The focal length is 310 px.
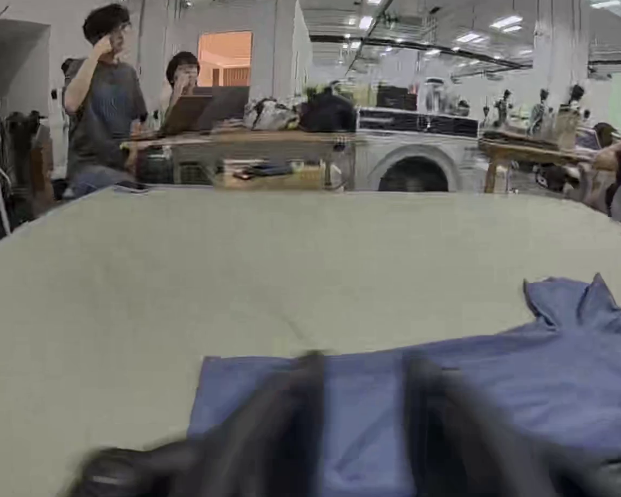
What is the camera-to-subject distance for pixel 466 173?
4.257ft

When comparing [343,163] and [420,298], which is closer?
[420,298]

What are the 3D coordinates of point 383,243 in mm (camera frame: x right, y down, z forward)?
(156, -11, 649)

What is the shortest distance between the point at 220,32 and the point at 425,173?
581.2 cm

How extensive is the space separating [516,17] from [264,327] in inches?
327.99

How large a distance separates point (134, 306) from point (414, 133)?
122.5 centimetres

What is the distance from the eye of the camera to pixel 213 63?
5291 mm

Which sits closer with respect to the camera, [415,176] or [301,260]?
[301,260]

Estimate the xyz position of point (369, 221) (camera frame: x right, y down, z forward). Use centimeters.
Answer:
(15.2, -6.9, 77.7)

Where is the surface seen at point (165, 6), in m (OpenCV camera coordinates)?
(-2.938, -4.350, 4.177)

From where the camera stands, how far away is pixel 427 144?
124.3 cm

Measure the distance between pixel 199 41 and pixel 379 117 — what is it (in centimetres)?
574.1

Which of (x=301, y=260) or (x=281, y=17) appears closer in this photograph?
(x=301, y=260)

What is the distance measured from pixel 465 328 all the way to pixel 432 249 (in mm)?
262

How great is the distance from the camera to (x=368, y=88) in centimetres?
701.0

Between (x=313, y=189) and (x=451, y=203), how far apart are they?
0.759 m

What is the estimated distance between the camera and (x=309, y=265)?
0.564 metres

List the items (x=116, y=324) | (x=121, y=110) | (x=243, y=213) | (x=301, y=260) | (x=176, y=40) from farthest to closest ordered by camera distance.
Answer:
(x=176, y=40) → (x=121, y=110) → (x=243, y=213) → (x=301, y=260) → (x=116, y=324)

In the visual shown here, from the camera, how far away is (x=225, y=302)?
1.488 ft

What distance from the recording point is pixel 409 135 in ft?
4.028

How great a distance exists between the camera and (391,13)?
625.1 centimetres

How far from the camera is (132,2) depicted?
13.094 ft

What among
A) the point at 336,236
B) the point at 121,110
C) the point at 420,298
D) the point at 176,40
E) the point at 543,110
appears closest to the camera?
the point at 420,298
